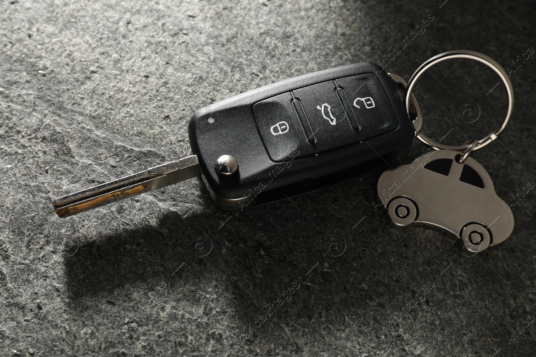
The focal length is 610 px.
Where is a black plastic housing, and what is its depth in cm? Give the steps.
Pixel: (296, 170)
Edges: (195, 154), (412, 126)
Size in the image = sqrt((412 - 195)^2 + (154 - 126)^2) = 219 px
Real size: about 6.7 cm
Depth = focal length * real size / size in the image = 610 * 6.7 / 219 = 18.7 cm
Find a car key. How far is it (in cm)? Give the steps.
Pixel: (278, 140)
Edges: (53, 204), (401, 105)
Size in the image = sqrt((401 - 53)^2 + (204 - 105)^2) = 362 px
Real size: about 11.2 cm
Depth = focal length * real size / size in the image = 610 * 11.2 / 362 = 18.9 cm
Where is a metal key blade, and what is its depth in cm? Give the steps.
Pixel: (128, 186)
Edges: (54, 209), (199, 164)
Size in the image = sqrt((199 - 54)^2 + (209 - 164)^2) = 152 px
Real size: about 4.6 cm
Depth = focal length * real size / size in the image = 610 * 4.6 / 152 = 18.5 cm
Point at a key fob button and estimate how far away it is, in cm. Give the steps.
Pixel: (326, 116)
Edges: (310, 85), (342, 145)
Size in the image = sqrt((342 - 310)^2 + (145 - 85)^2) = 68 px
Real size: about 2.1 cm
Depth = focal length * real size / size in the image = 610 * 2.1 / 68 = 18.8 cm
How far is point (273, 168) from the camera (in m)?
0.183
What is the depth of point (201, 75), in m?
0.222
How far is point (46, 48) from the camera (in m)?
0.223
